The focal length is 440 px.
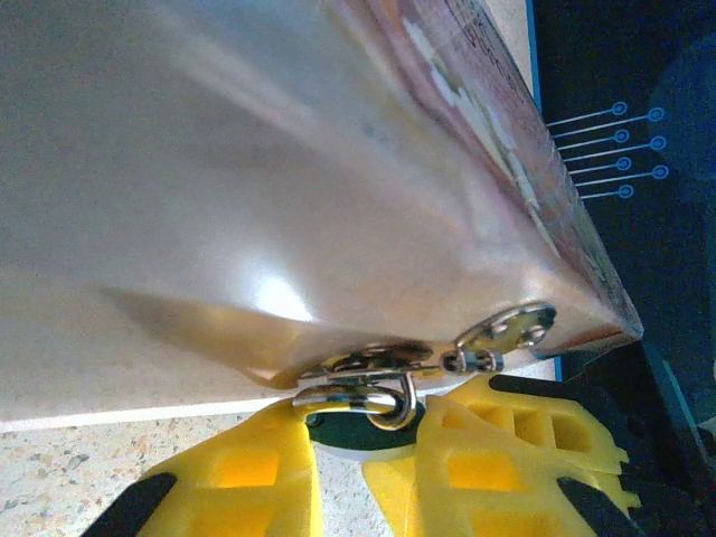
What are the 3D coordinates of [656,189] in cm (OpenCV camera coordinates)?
(38.4, -10.1, 55.5)

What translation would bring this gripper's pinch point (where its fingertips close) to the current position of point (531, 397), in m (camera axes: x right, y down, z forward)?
(0.050, 0.004, 0.033)

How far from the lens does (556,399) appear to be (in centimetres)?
12.7

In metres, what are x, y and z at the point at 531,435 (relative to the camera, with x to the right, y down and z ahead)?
(0.049, 0.047, 0.122)

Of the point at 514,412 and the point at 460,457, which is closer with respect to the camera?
the point at 460,457

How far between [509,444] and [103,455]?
13.1 cm

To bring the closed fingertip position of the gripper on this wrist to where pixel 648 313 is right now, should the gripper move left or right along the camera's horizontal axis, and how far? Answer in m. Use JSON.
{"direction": "right", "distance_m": 0.381}

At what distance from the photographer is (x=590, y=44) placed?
0.593m

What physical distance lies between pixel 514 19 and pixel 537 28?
14.0 centimetres

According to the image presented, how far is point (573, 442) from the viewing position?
12.1 cm

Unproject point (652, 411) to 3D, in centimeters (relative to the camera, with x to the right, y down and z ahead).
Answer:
(9.2, 4.5, 13.5)

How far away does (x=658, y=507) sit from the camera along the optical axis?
11.0 cm

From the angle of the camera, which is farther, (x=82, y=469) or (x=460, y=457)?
(x=82, y=469)

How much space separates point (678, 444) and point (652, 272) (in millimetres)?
527

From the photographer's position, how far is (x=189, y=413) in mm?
163

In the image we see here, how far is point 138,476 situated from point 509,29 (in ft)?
1.848

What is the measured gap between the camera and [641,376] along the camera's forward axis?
14.3 centimetres

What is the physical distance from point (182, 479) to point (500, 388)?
95mm

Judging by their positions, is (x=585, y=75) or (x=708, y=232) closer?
(x=708, y=232)

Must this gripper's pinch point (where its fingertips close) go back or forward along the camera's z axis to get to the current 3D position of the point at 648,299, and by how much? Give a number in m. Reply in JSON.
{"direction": "forward", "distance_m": 0.473}

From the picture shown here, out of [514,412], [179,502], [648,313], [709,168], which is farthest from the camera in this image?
[648,313]

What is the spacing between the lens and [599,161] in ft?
1.944

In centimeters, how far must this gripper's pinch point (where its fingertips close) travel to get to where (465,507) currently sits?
3.9

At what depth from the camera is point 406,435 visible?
7.4 cm

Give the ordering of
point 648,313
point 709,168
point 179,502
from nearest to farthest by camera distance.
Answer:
point 179,502
point 709,168
point 648,313

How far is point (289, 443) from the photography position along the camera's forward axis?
0.072m

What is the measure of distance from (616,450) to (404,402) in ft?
0.253
